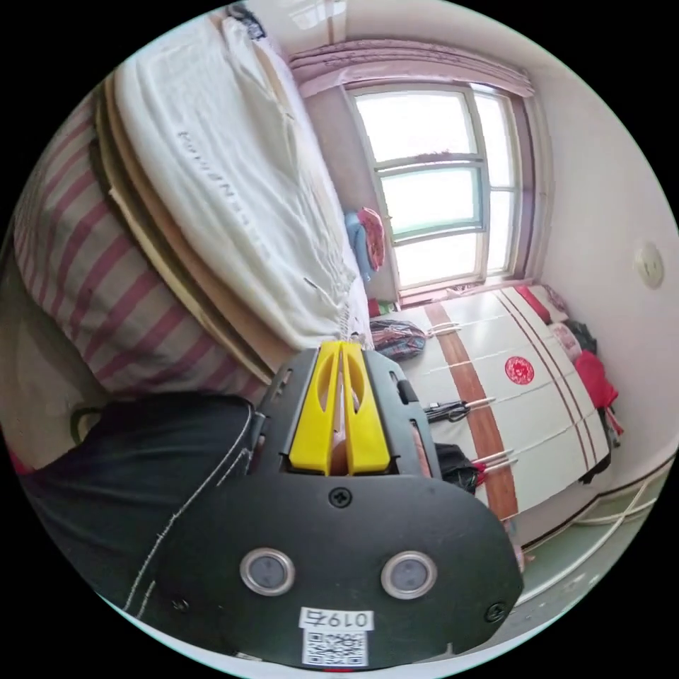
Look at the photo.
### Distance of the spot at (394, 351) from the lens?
2.17 metres

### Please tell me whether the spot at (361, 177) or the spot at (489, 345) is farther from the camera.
the spot at (489, 345)

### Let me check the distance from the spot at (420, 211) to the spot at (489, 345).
2.07 metres

